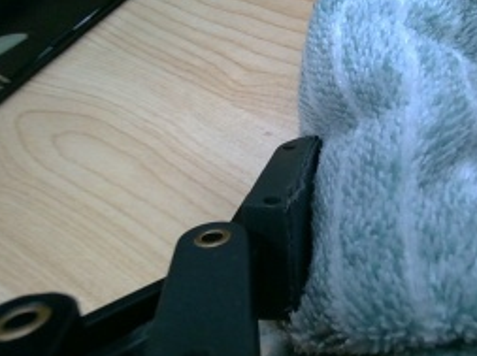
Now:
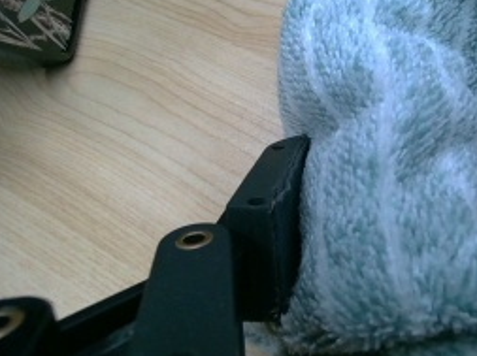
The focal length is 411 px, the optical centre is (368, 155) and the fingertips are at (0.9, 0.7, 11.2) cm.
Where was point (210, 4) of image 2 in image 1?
[209, 57]
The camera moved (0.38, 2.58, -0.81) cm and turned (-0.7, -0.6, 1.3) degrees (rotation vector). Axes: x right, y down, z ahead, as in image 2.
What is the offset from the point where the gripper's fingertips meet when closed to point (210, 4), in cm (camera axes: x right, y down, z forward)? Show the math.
In image 1: (209, 57)
Lens distortion: small
With the camera's turn undone = (209, 57) rotated by (0.7, 0.6, -1.3) degrees = (211, 56)
Disparity in y = 56 - 4 = 52 px
Pixels from centre = 56 - 155 = -99 px
Depth = (focal length * move down - pixels from centre * move ahead) / disparity = (411 * 2.58 - (-99) * (-0.81)) / 52 = (1060.38 - 80.19) / 52 = 980.19 / 52 = 18.8 cm
Right of the camera = (x - centre x) * depth / focal length = (210 - 368) * 18.8 / 411 = -7.2 cm
Down from the camera = (y - centre y) * depth / focal length = (4 - 155) * 18.8 / 411 = -6.9 cm
From the fingertips = (right, down, depth) - fingertips = (-7.2, -6.9, 18.8) - (0.9, 0.7, 11.2) = (-8.1, -7.6, 7.6) cm
If I closed now, would that point be between the fingertips? no
